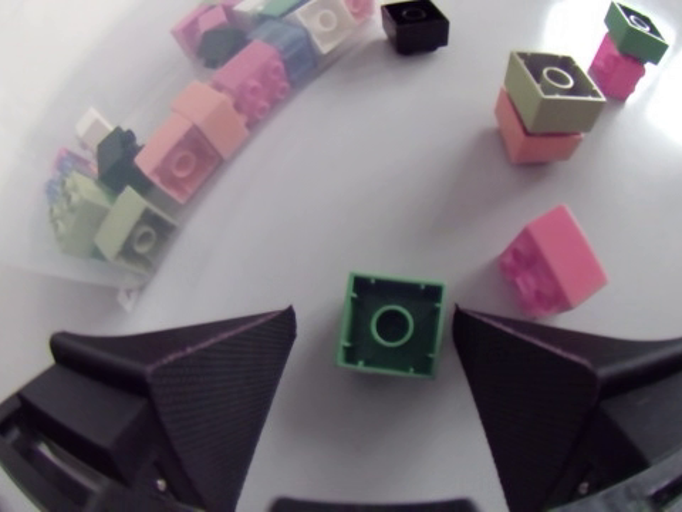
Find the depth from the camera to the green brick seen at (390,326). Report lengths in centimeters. ~9.7cm
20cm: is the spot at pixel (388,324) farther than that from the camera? No
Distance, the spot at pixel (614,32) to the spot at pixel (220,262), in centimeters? ~24.3cm
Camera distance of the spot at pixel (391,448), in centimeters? ~10.6cm
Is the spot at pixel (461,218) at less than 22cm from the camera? Yes
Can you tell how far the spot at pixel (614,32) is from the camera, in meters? ~0.094m
